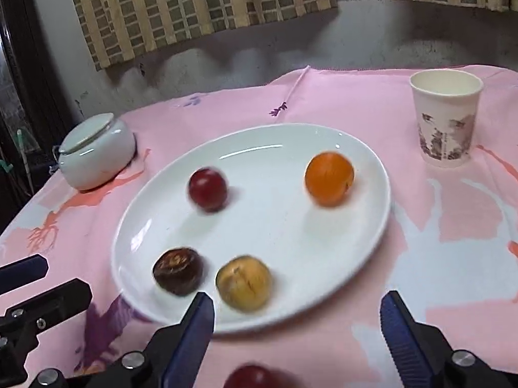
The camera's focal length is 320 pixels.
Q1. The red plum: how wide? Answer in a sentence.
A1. The span of the red plum from edge to edge is 40mm.

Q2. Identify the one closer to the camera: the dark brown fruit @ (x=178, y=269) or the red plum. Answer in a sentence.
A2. Of the red plum and the dark brown fruit @ (x=178, y=269), the one nearer the lens is the dark brown fruit.

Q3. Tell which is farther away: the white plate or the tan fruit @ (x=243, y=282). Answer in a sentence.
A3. Of the two, the white plate and the tan fruit @ (x=243, y=282), the farther is the white plate.

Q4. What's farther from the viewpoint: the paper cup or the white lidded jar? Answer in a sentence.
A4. When the paper cup and the white lidded jar are compared by camera distance, the farther is the white lidded jar.

